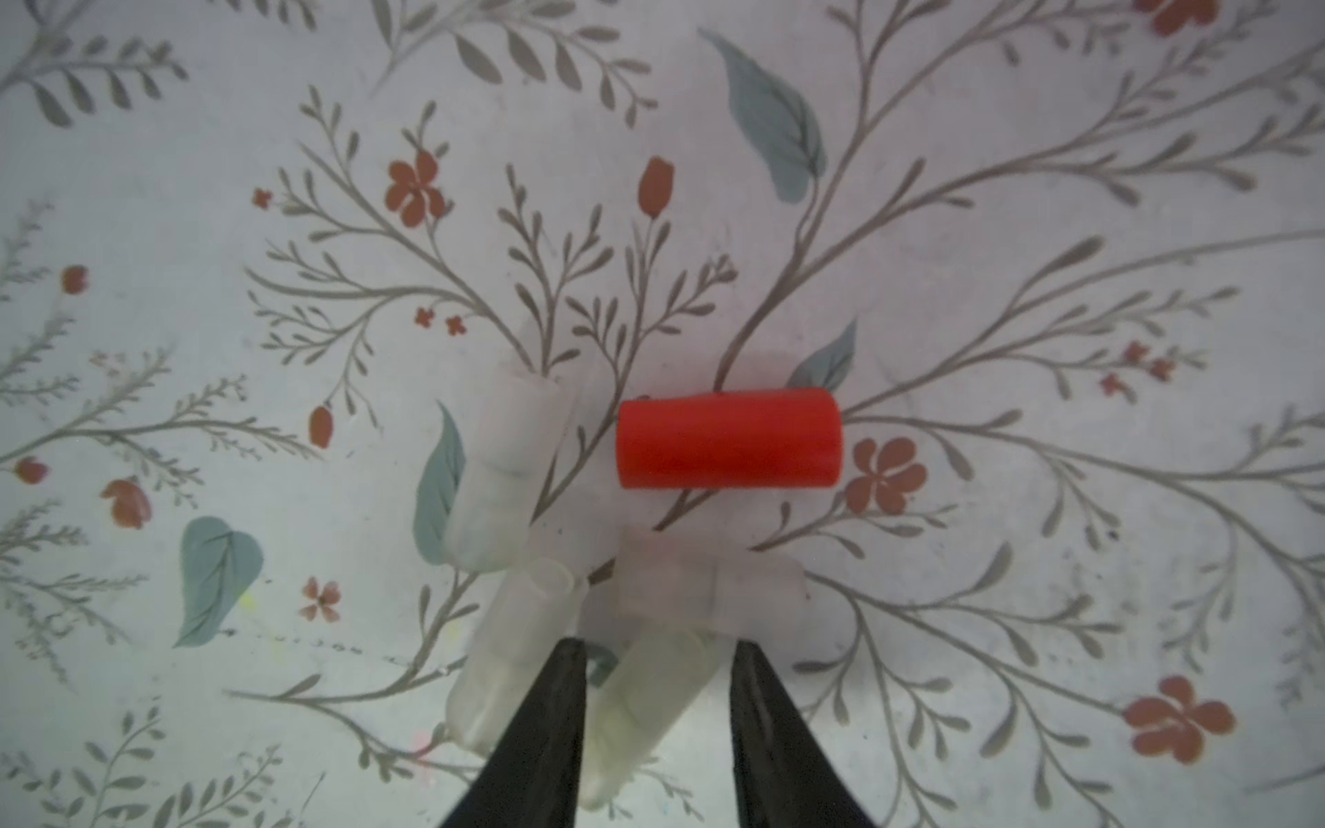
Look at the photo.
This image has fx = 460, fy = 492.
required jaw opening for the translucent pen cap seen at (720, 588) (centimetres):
2
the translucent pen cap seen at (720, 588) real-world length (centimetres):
4
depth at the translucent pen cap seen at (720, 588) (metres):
0.10
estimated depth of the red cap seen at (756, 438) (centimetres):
8
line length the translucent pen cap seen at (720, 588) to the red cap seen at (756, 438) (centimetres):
4
